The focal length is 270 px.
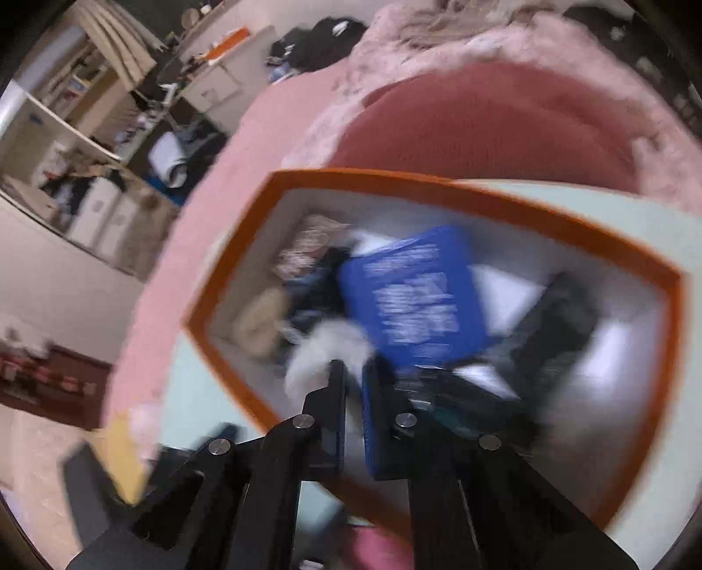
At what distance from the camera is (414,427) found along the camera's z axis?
0.074 m

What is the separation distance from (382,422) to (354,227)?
0.459 ft

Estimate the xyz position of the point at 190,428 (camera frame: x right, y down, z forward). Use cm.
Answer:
(-14.6, 12.2, 20.0)

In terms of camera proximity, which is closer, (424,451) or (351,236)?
(424,451)

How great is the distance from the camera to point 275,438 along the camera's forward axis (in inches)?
2.78

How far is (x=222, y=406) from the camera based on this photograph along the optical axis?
0.634ft

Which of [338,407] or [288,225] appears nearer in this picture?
[338,407]

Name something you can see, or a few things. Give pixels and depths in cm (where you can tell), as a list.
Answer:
- white fluffy ball (325,355)
- box (439,184): 11.5 cm

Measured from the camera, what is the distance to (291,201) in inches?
7.24

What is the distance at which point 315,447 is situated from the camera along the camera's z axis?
73 mm

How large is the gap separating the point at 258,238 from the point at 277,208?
2.5 centimetres

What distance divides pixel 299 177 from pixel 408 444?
170mm

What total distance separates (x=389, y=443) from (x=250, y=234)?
15.5cm

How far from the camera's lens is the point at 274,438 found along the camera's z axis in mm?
71

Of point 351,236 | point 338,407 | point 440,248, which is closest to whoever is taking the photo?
point 338,407

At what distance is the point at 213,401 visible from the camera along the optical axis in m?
0.200

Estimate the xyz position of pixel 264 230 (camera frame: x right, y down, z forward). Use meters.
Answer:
(-0.057, -0.047, 0.178)

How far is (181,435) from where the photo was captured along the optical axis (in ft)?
0.662
